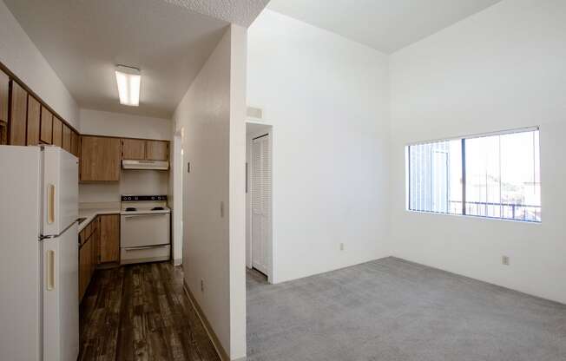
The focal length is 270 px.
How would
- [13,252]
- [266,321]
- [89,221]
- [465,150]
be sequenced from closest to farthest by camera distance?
[13,252] < [266,321] < [89,221] < [465,150]

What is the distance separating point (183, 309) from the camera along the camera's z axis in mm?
2982

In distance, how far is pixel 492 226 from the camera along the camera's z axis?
373 cm

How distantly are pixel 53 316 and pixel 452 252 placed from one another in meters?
4.75

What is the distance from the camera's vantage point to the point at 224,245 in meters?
2.13

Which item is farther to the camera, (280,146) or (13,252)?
(280,146)

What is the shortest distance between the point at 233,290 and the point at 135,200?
3.87 meters

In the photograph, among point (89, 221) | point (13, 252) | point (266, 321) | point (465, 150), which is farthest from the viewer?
point (465, 150)

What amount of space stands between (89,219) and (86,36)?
8.05ft

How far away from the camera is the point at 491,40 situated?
3.76 metres

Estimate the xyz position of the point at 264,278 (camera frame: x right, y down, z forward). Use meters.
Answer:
(-0.27, 1.44, 3.90)

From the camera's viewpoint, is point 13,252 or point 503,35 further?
point 503,35

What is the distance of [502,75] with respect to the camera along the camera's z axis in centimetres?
365

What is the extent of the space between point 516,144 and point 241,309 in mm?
4116

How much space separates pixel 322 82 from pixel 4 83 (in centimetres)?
361

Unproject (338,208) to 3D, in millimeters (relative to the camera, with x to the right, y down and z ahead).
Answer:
(903, 462, 4367)

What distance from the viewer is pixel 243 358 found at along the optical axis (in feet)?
6.71

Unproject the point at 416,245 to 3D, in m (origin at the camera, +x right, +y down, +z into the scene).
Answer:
(2.33, 1.13, 4.66)

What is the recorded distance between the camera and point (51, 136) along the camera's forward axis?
286 cm

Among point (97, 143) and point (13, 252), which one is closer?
point (13, 252)

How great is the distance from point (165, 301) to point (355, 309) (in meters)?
2.21

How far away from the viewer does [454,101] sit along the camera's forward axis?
416 centimetres

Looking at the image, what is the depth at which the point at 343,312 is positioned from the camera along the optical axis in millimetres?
2861
